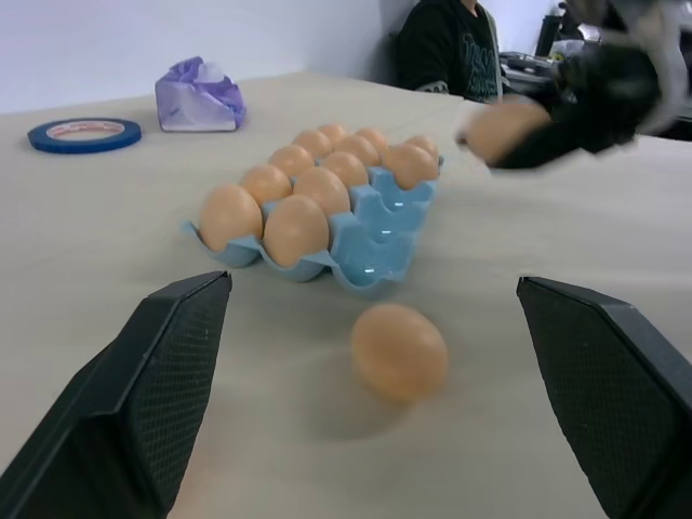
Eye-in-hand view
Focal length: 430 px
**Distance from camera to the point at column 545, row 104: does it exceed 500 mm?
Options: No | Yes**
No

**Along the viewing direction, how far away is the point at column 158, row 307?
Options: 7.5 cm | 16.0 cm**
7.5 cm

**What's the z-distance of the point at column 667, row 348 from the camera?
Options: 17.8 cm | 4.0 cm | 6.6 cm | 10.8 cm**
6.6 cm

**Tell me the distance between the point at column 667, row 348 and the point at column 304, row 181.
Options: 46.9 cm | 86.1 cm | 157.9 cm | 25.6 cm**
25.6 cm

